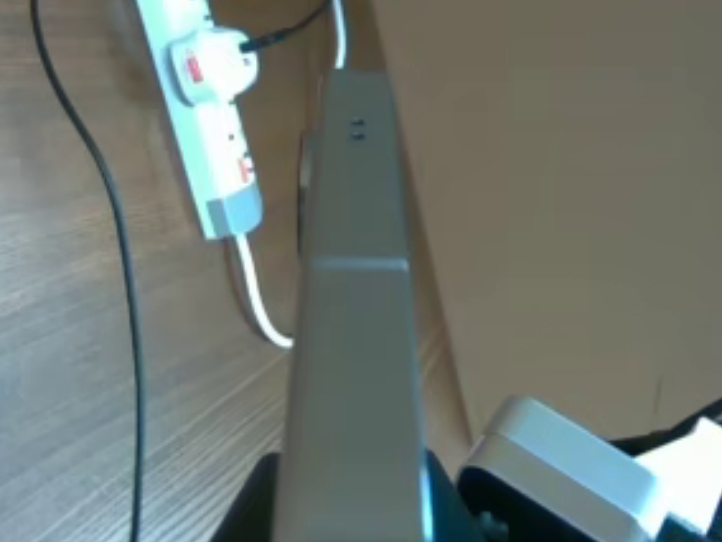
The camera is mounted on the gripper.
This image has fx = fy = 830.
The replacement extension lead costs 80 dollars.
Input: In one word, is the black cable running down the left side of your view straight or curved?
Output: Curved
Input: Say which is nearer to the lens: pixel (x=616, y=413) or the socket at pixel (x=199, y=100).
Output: the socket at pixel (x=199, y=100)
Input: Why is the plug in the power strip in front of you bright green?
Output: It isn't green; the plug is white with a red marking.
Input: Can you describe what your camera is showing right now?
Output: A grey metallic arm-like part extends over a wood-grain surface, with a white power strip and plug at the upper left, some black and white cables, and a plain beige-brown area on the right.
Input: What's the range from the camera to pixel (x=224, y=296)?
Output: 62.1 centimetres
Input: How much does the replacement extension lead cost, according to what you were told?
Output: 80 dollars
